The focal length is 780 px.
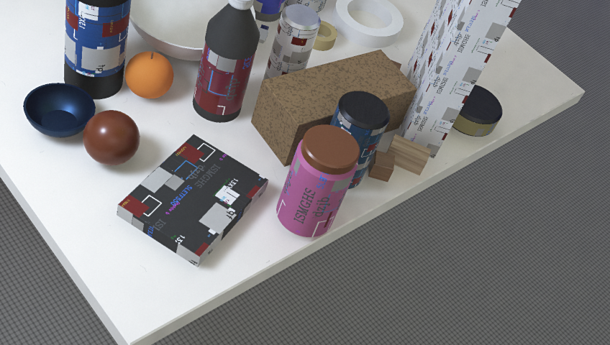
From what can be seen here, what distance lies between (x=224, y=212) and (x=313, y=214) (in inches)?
4.15

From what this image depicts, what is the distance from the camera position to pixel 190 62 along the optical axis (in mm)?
1107

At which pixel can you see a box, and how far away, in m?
(321, 95), 1.007 m

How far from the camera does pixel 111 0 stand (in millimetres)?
903

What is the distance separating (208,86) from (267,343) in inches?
33.30

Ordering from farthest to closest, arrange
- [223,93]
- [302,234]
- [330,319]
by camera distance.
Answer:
[330,319] > [223,93] > [302,234]

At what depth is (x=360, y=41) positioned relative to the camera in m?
1.23

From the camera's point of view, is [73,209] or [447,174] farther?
[447,174]

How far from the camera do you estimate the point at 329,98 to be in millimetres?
1008

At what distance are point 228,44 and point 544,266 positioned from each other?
4.520 ft

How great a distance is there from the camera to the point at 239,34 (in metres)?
0.94

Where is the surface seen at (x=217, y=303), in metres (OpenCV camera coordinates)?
(-0.099, 0.149, 0.880)

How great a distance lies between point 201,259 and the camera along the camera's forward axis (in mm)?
875

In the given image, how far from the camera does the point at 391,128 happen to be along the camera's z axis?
3.641 feet

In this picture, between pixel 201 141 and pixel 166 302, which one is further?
pixel 201 141

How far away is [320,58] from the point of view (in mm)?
1184

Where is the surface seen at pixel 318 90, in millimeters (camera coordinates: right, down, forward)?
(17, -107, 1013)

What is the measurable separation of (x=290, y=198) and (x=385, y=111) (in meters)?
0.16
